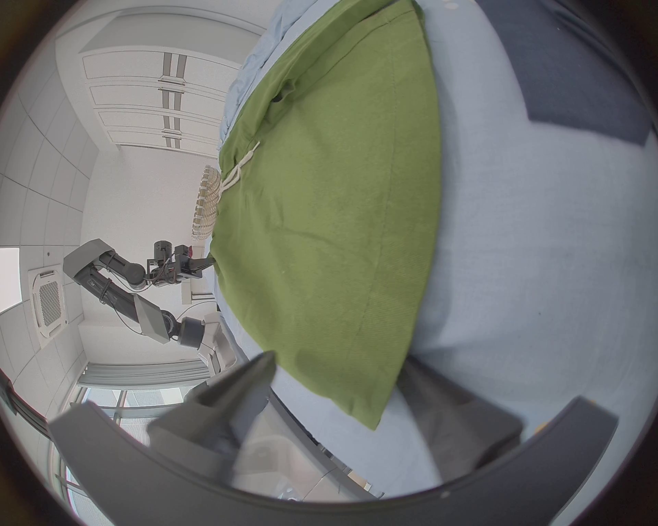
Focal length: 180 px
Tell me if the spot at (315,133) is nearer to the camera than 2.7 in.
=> No.
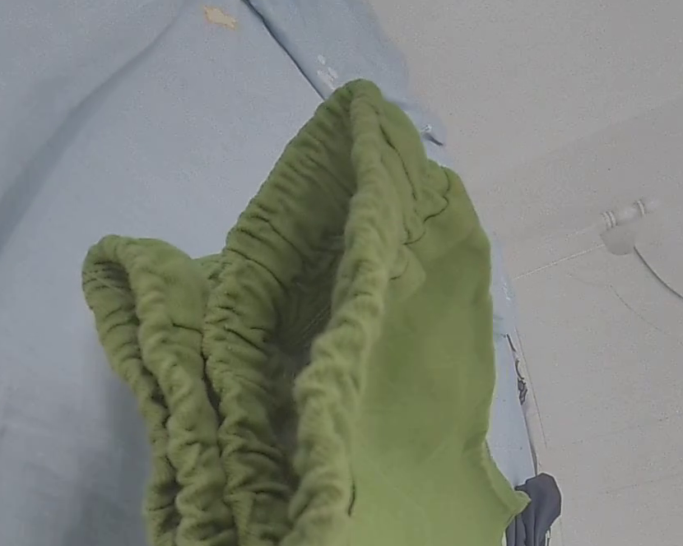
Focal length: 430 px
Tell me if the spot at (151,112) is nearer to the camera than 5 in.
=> No.
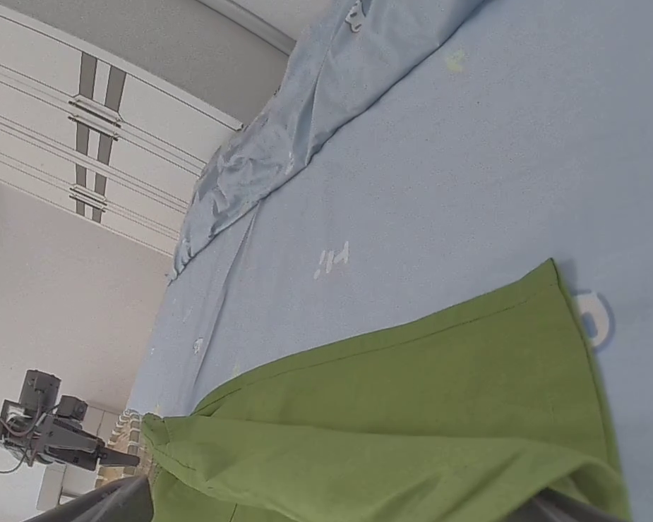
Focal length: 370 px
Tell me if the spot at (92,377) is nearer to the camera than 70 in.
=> No.
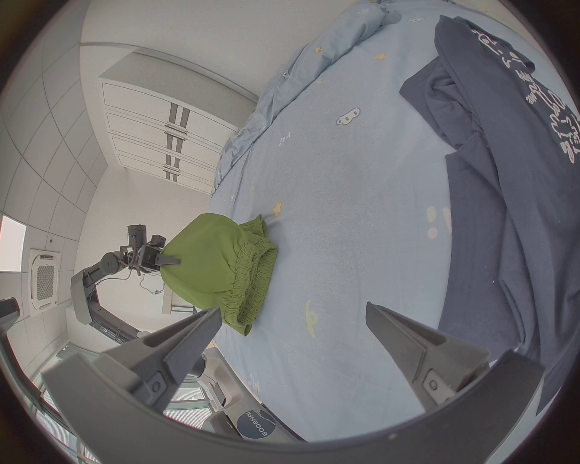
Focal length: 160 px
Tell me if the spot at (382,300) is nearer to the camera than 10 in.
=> Yes.
